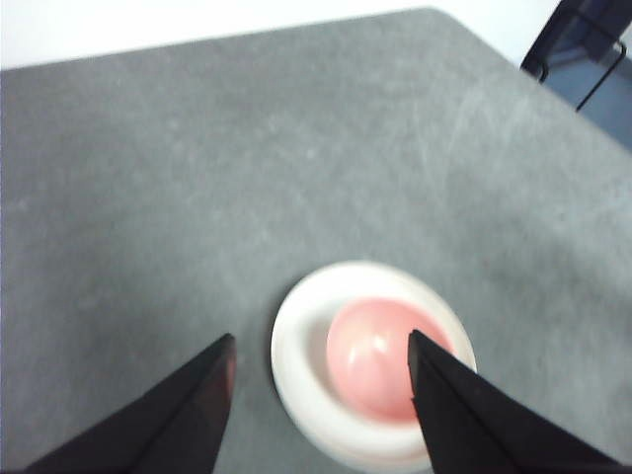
Measure the gap from the fingertips to the red bowl at [374, 358]. Answer in cm. -> ~33.4 centimetres
What is the distance that the fingertips are from the white plate at [301, 337]? Answer in cm. -> ~32.0 centimetres
